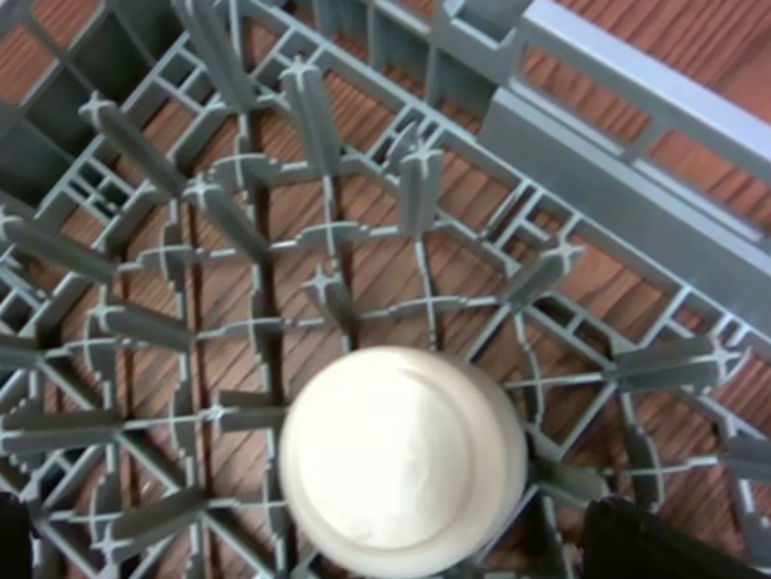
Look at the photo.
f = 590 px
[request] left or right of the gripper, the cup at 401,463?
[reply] Right.
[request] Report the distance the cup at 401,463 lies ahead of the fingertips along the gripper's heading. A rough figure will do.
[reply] About 4 centimeters.
